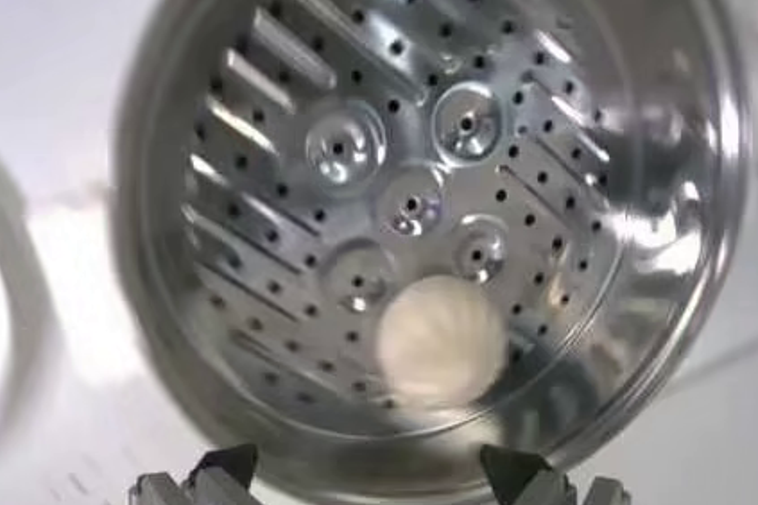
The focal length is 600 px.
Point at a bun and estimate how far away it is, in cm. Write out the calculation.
Location: (439, 339)
Opposite edges: (442, 274), (442, 407)
Apparent span = 407 - 274 = 133 px
Physical span: about 7.5 cm
Distance = focal length * physical span / apparent span = 600 * 7.5 / 133 = 33.8 cm
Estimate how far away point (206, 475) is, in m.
0.18
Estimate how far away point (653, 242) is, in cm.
34.1
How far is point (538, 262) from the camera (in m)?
0.36
